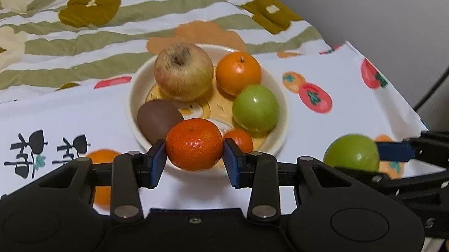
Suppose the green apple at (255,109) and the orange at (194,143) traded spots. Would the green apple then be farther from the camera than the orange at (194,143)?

no

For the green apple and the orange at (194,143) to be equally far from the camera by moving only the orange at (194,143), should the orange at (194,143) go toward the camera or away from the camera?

away from the camera

